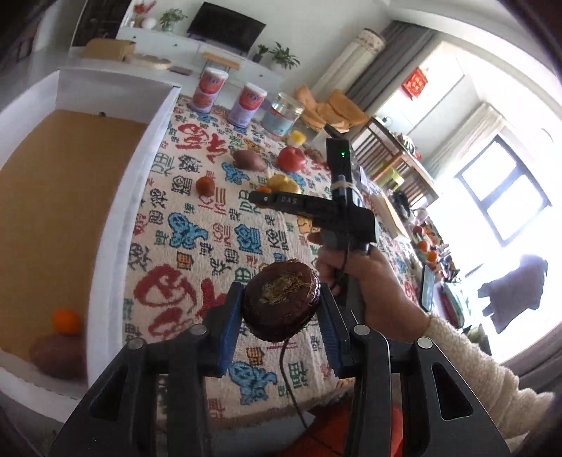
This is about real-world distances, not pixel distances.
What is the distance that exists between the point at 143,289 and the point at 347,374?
223mm

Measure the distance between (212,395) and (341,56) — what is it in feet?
10.50

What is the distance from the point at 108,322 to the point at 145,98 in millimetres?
386

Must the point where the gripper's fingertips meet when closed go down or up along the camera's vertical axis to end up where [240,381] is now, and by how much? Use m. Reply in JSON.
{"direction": "down", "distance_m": 0.133}

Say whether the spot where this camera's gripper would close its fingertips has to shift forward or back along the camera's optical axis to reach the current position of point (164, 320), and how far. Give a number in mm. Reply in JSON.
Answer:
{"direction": "forward", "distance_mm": 67}

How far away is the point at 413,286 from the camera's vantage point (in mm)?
574

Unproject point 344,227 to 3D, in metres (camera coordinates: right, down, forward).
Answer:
(0.068, -0.006, 0.216)

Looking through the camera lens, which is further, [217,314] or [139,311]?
[139,311]

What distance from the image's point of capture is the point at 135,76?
24.7 centimetres

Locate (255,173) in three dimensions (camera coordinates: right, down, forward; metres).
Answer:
(-0.048, -0.124, 0.443)

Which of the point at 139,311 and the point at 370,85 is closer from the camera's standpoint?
the point at 139,311

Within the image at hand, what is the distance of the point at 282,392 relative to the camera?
0.705ft

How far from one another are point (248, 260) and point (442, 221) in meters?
3.45

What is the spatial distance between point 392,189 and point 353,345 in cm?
250.7

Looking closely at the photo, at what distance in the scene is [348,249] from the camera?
0.23 metres

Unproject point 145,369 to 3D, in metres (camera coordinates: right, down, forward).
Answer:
(-0.047, 0.049, 0.055)

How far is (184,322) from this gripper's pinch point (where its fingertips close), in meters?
0.14

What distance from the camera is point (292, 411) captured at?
0.20 meters

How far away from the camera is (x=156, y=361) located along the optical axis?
61 mm

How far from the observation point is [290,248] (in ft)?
1.22

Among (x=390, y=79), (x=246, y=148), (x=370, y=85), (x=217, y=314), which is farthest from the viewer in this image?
(x=370, y=85)

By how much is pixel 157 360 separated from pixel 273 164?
49.3 cm

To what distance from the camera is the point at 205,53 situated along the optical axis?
1708 millimetres

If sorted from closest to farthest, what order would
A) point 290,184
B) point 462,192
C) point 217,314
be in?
point 217,314, point 290,184, point 462,192

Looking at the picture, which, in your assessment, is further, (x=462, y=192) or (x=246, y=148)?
(x=462, y=192)

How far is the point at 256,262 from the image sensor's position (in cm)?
31.5

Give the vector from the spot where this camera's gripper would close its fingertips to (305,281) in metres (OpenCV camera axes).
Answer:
(0.014, -0.010, -0.024)
